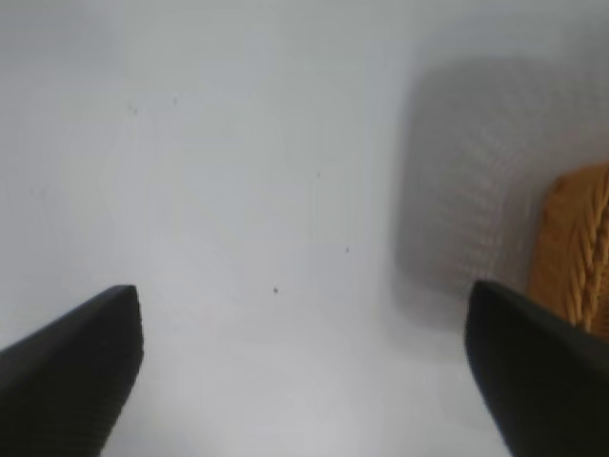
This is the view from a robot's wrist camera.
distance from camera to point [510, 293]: 11.3 cm
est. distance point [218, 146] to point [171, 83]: 4.2 cm
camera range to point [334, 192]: 29.7 cm
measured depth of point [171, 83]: 27.1 cm
